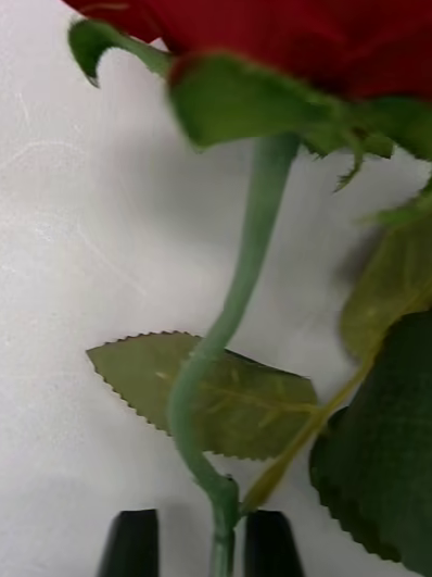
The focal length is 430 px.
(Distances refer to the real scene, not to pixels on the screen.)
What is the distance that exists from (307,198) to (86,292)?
64 mm

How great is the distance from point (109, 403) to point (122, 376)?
0.011m

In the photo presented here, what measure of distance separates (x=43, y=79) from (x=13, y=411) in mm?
88

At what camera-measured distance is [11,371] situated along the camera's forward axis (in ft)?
0.376

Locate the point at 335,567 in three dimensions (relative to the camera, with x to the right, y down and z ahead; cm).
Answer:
(3.7, 8.6, 12.6)

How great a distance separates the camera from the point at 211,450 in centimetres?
11.3

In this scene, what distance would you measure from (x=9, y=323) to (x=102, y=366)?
0.092 ft

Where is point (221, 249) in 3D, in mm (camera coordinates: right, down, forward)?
(1, -10, 115)

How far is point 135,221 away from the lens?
0.113 meters

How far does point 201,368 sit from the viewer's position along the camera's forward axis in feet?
0.362

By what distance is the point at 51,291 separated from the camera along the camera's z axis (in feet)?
0.372

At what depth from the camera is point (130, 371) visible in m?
0.112

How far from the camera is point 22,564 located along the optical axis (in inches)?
4.72

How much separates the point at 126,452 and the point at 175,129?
8.9 cm

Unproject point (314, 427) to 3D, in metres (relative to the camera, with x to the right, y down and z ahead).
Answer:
(0.026, 0.038, 0.114)

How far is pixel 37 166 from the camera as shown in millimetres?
110

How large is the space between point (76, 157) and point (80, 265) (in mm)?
28

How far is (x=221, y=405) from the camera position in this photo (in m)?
0.111
